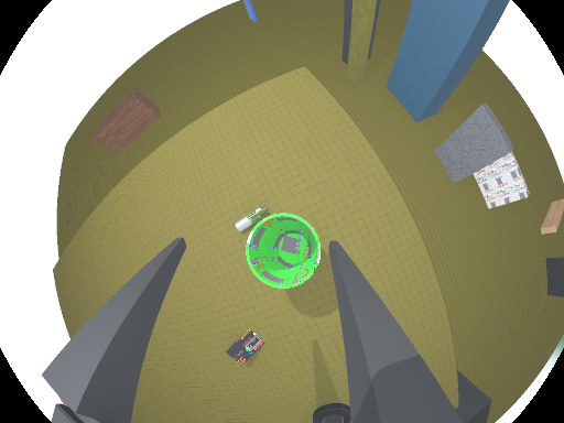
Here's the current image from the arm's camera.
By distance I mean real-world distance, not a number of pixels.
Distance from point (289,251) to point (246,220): 9.3 cm
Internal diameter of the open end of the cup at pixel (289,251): 8.2 cm
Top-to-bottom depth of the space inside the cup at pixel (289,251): 11.5 cm
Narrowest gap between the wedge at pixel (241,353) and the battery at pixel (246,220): 19.1 cm
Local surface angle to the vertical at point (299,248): 90°
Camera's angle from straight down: 14°
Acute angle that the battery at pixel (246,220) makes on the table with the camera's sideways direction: 31°
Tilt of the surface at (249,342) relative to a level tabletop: 25°
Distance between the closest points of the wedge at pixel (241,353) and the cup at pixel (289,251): 14.7 cm
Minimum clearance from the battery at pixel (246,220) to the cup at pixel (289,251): 4.2 cm
